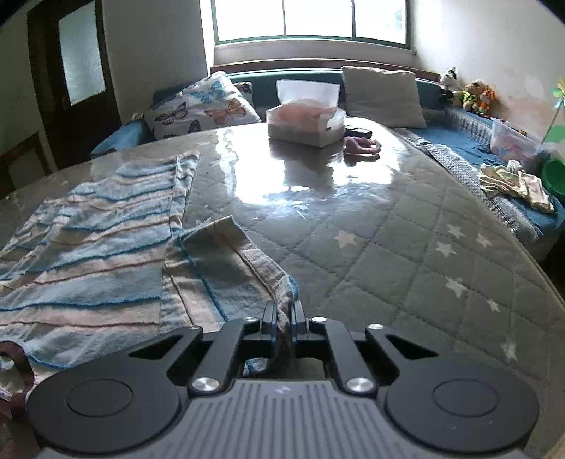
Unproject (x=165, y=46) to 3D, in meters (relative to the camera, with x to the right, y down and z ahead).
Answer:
(-0.860, -1.464, 1.397)

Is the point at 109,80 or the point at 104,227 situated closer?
the point at 104,227

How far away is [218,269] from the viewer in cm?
19.4

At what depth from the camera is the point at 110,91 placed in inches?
59.54

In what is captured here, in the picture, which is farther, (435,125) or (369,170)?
(435,125)

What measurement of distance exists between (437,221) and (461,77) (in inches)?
92.36

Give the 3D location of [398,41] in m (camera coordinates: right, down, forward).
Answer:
(1.280, -2.232, 2.029)

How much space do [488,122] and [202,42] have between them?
2142 mm

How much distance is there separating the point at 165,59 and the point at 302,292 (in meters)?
2.10

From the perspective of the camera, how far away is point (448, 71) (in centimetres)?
156.0

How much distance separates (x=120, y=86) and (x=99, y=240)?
2031 mm

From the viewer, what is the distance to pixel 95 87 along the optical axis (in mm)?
1669

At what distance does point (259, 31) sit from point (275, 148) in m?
2.45

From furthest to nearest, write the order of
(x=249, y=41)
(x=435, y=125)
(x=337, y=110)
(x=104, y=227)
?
(x=249, y=41) → (x=435, y=125) → (x=337, y=110) → (x=104, y=227)

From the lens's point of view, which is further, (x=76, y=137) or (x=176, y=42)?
(x=76, y=137)

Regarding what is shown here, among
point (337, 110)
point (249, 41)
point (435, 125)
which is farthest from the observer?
point (249, 41)

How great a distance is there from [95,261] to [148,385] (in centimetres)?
25.1

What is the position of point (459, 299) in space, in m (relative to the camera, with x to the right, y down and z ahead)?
(0.148, 0.046, 0.180)

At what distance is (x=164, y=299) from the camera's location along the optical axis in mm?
195

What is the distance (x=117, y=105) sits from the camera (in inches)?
62.69

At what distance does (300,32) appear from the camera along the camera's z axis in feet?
6.54

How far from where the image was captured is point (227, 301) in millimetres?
174

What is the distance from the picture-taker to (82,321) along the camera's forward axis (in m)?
0.17
